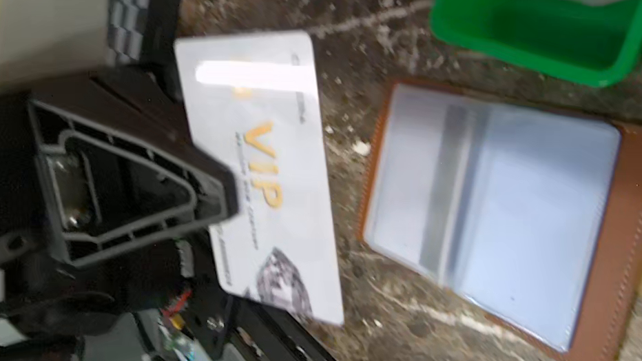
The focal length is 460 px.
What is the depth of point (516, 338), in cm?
22.9
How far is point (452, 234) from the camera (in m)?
0.25
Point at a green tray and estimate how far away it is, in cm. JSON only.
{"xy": [575, 41], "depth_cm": 21.9}
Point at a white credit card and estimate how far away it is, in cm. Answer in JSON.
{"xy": [249, 76], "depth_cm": 13.5}
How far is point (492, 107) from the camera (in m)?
0.24
